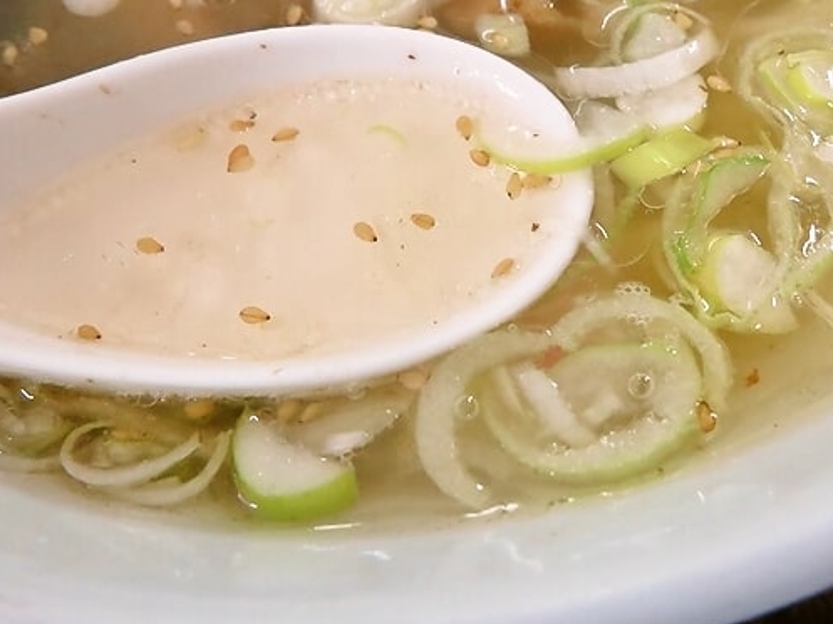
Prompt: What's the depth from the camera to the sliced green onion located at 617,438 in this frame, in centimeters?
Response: 15.3

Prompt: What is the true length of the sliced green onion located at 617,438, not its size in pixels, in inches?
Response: 0.9

